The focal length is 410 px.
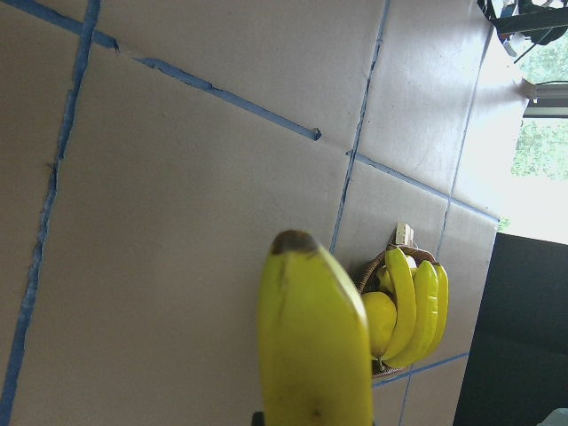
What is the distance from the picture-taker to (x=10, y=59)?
0.291 metres

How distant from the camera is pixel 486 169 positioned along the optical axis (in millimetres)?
1059

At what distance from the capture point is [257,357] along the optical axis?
534mm

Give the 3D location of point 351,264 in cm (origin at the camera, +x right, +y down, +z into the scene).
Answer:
(10.8, 8.0, 66.3)

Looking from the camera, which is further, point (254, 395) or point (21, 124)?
point (254, 395)

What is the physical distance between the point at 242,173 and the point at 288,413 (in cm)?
35.1

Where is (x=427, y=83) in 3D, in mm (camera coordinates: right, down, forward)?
(260, -239, 750)

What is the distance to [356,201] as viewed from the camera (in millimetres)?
643

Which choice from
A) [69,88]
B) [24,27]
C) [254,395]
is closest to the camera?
[24,27]

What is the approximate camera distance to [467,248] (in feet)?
3.441

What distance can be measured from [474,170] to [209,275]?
2.578 feet

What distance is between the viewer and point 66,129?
32.5 centimetres

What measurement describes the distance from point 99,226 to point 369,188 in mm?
430

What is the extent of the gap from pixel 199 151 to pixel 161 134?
45mm

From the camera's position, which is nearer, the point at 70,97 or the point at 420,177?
the point at 70,97

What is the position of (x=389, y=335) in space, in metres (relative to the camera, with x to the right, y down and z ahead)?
(0.158, 0.182, 0.622)

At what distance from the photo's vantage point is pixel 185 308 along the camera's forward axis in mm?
439

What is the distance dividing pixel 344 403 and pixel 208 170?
32.9 centimetres

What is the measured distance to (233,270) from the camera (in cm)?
48.0

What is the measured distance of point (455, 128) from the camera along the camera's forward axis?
34.49 inches

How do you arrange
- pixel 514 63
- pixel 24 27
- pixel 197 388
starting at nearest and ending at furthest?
pixel 24 27
pixel 197 388
pixel 514 63

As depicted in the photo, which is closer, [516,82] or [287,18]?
[287,18]

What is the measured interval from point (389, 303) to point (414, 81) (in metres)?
0.385
